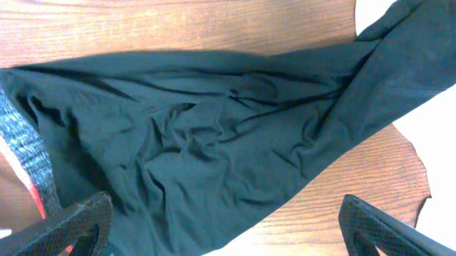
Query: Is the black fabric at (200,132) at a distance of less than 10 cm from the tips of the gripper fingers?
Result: Nope
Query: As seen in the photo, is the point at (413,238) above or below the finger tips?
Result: Below
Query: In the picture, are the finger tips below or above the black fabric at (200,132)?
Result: Below
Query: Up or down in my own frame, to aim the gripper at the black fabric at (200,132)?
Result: Down
